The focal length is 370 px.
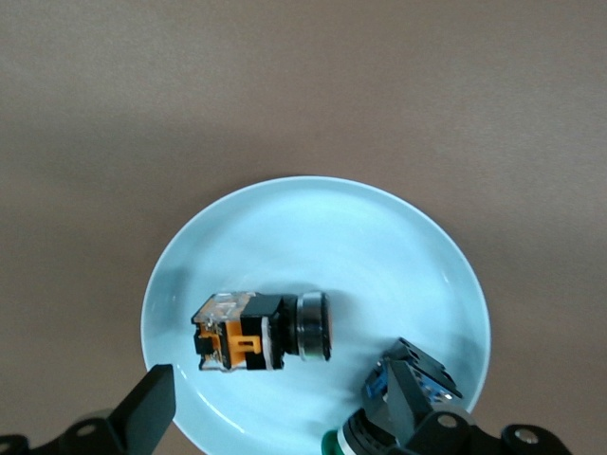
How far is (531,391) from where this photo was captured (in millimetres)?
213

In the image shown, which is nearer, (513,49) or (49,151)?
(513,49)

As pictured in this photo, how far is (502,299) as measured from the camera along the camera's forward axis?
0.202 m

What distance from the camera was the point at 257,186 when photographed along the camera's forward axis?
17.7 centimetres

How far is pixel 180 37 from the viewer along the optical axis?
18.3 centimetres

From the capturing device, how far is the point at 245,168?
0.195 meters

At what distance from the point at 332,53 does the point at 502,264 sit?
142mm

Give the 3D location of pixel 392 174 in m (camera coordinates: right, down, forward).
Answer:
(0.045, -0.030, 0.191)

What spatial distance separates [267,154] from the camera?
193 millimetres

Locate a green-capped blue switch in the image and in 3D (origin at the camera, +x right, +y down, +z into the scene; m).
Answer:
[376, 383], at (0.038, 0.082, 0.198)

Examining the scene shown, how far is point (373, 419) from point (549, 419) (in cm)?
11.3

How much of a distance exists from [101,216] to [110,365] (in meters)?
0.095

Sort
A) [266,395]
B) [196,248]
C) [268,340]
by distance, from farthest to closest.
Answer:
[266,395]
[196,248]
[268,340]

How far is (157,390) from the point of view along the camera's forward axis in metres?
0.134

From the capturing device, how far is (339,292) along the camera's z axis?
205mm

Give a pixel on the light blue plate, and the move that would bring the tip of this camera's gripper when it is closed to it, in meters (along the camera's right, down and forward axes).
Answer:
(313,212), offset (0.014, -0.072, 0.031)

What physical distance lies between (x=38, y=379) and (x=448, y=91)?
0.297 m

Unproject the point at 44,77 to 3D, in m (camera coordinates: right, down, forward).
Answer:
(-0.138, -0.081, 0.191)

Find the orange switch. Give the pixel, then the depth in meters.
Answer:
(259,332), 0.174 meters

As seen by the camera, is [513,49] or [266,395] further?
[266,395]
